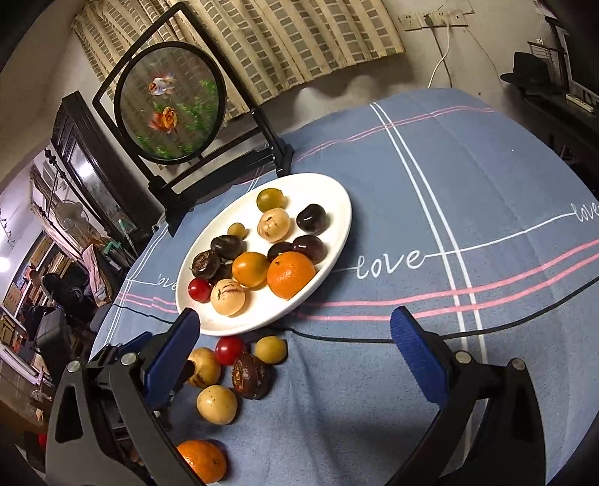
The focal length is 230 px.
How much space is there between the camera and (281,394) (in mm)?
160

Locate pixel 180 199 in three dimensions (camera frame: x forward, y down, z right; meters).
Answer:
(0.558, -0.122, -0.315)

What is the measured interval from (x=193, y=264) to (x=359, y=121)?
41.1 cm

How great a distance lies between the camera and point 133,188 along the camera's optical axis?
4.352 ft

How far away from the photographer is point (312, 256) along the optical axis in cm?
22.3

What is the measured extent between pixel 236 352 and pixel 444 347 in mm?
178

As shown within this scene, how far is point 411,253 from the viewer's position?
18.6 cm

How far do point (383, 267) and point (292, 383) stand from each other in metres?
0.128

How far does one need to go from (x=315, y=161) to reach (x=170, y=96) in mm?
346

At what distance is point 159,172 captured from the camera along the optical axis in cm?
131.2

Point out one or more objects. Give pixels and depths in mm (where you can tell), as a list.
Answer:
- checked curtain (299, 45)
- blue striped cloth (468, 187): 189 mm

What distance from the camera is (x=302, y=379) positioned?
0.162m

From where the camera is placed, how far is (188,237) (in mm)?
458

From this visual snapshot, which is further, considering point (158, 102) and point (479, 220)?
point (158, 102)

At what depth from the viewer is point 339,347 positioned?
0.168 meters

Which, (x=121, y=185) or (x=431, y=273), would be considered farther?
(x=121, y=185)

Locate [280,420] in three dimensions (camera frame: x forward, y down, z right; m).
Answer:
(0.143, 0.140, -0.013)

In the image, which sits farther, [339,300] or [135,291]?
[135,291]
